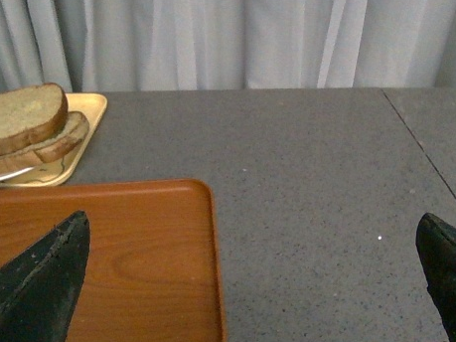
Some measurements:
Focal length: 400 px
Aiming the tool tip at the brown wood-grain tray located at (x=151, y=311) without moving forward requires 68 mm left and 232 mm down.
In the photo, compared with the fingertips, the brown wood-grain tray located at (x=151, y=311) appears lower.
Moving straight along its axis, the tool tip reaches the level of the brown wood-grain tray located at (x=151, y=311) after 141 mm.
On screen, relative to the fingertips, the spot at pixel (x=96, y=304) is lower.
